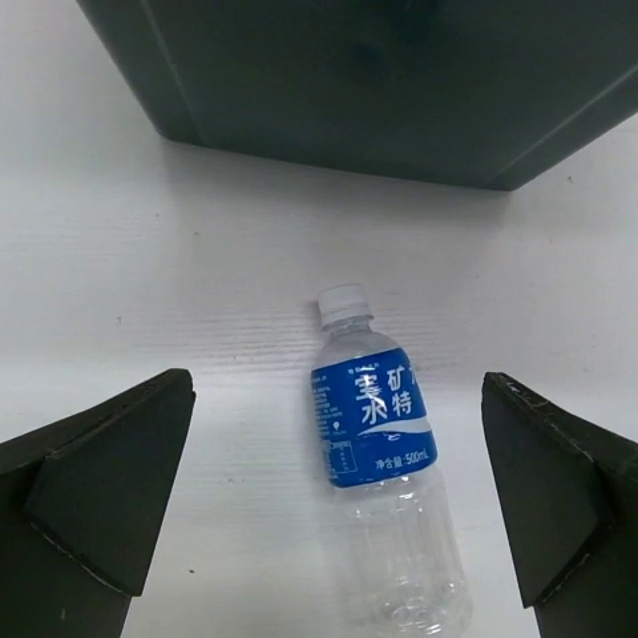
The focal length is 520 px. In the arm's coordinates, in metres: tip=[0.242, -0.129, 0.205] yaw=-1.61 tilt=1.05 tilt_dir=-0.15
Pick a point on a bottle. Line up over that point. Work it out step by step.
Bottle: pixel (403, 585)
Spot straight below the gripper: (288, 396)
Offset right in the picture ≈ 0.066 m
Offset up in the picture ≈ -0.109 m
Picture right, in the arm's axes = (cos(yaw), sin(yaw)) = (cos(-1.61), sin(-1.61)) = (-0.039, -0.999)
Picture up, in the arm's axes = (-sin(yaw), cos(yaw)) = (0.999, -0.039)
Move = offset right · picture right + offset up · picture up = 0.066 · (-0.039, -0.999) + (-0.109) · (0.999, -0.039) = (-0.111, -0.062) m
New position = tip + move = (0.242, -0.129) + (-0.111, -0.062) = (0.131, -0.191) m
Length of the move = √((-0.111)² + (-0.062)²) = 0.127 m
Lined up to begin with (within 0.02 m)? 0.127 ≥ 0.02, so no
